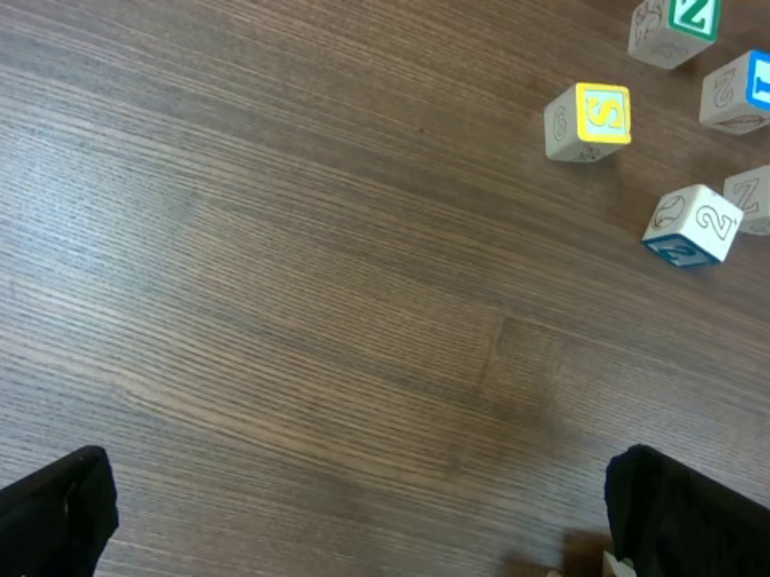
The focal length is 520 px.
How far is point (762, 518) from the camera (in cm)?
6.6
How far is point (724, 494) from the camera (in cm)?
7.3
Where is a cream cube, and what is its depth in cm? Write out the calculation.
Location: (695, 221)
Edges: (674, 265), (711, 190)
Span in pixels = sqrt((711 - 674)^2 + (265 - 190)^2) = 84 px
Physical span ≈ 4.3 cm
Distance = focal length * physical span / span in pixels = 520 * 4.3 / 84 = 26.6 cm
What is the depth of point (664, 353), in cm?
28.4
